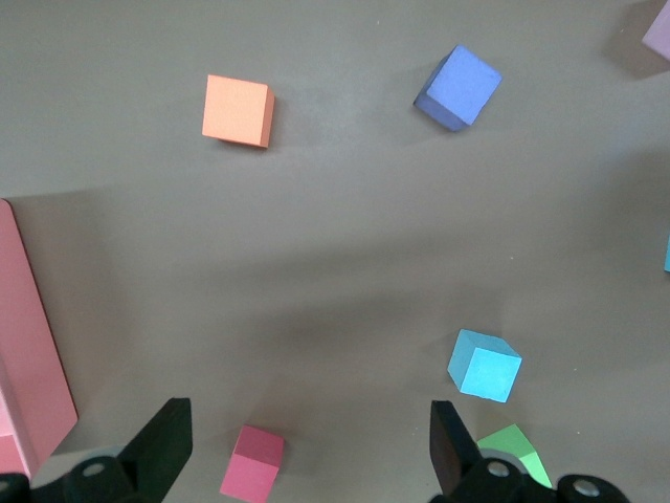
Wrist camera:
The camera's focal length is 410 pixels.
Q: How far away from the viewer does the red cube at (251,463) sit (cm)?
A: Approximately 48.9 centimetres.
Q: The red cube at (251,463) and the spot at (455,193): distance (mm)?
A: roughly 412 millimetres
